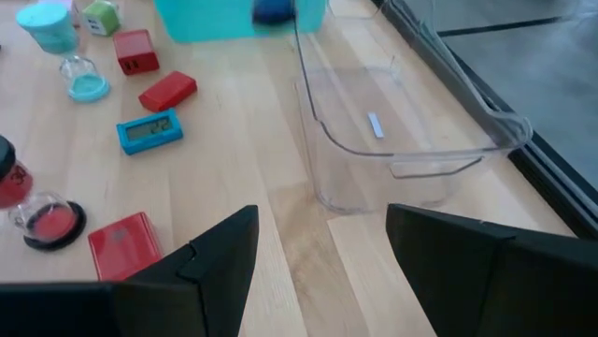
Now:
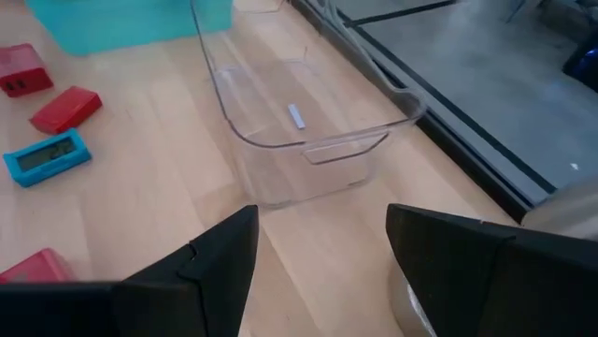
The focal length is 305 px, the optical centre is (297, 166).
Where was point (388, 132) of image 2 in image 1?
[481, 157]
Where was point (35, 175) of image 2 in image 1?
[138, 145]
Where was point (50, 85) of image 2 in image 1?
[157, 68]
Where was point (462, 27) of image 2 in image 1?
[562, 49]
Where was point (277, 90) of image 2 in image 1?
[359, 96]
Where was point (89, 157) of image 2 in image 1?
[181, 136]
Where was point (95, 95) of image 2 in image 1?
[193, 81]
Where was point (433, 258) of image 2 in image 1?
on the gripper
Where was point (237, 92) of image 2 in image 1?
[320, 93]
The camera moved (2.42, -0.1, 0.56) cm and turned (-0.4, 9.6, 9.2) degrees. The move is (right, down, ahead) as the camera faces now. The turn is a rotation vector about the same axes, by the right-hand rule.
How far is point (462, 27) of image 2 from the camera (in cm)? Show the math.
Match in image 1: (562, 49)
Lens distortion: small
Corrected for the turn = (562, 49) rotated by (0.4, -9.6, -9.2) degrees = (465, 27)
Parallax in x = 465 - 462 = 3 px, too small to triangulate
Depth by eye ≈ 238.9 cm
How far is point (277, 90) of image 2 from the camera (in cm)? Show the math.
Match in image 1: (359, 96)
Lens distortion: small
Corrected for the turn = (359, 96) rotated by (0.4, -9.6, -9.2) degrees = (295, 90)
Parallax in x = 295 - 277 = 18 px
Pixels from centre = 295 - 297 = -2 px
Depth = (focal length × move right - pixels from centre × move ahead) / parallax = (305 × 2.42 - (-2) × 0.56) / 18 = (738.1 - (-1.12)) / 18 = 739.22 / 18 = 41.1 cm
